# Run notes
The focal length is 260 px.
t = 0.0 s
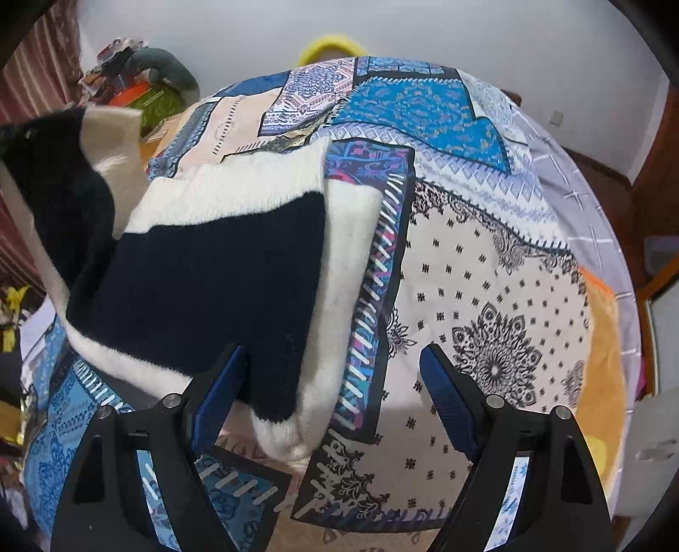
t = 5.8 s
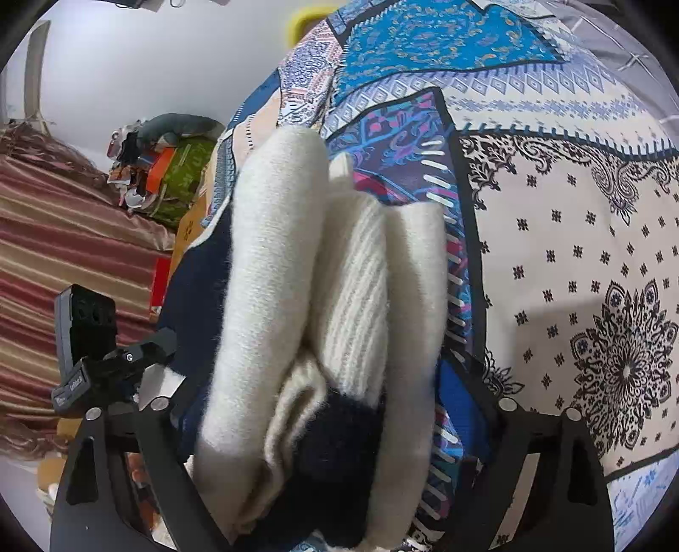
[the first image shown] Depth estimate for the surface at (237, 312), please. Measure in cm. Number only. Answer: 12.0
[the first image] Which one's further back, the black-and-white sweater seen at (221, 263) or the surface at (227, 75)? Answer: surface at (227, 75)
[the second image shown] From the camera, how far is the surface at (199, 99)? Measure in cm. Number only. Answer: 113.9
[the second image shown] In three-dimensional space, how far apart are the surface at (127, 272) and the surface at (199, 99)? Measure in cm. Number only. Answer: 119.8
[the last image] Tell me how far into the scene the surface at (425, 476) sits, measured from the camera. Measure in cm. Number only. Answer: 8.5
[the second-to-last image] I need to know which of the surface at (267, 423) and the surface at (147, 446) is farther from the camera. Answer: surface at (267, 423)
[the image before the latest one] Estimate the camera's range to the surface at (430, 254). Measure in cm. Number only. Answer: 19.1
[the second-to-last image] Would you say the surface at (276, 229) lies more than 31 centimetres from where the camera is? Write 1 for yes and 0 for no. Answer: 0
